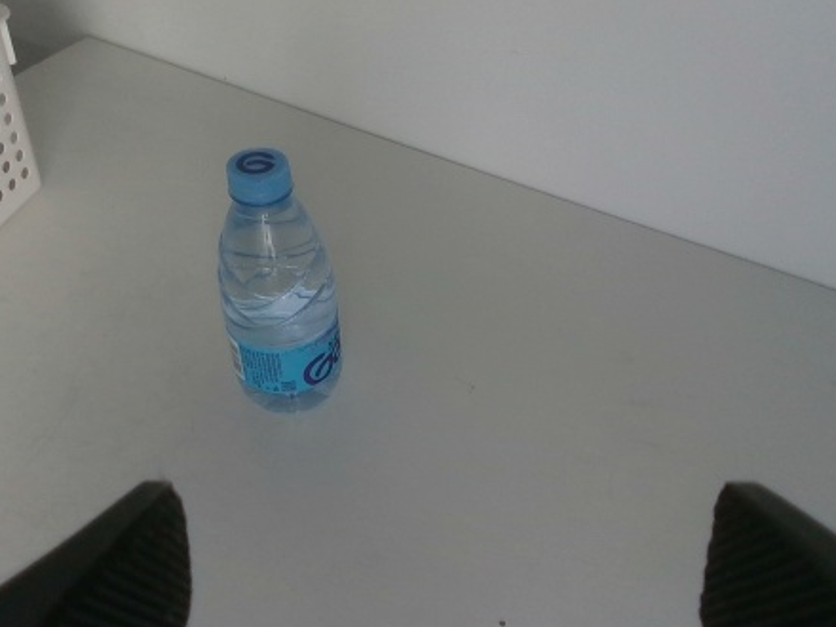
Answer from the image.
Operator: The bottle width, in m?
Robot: around 0.06 m
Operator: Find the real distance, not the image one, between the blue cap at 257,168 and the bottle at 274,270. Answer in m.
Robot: around 0.05 m
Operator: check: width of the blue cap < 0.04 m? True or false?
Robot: true
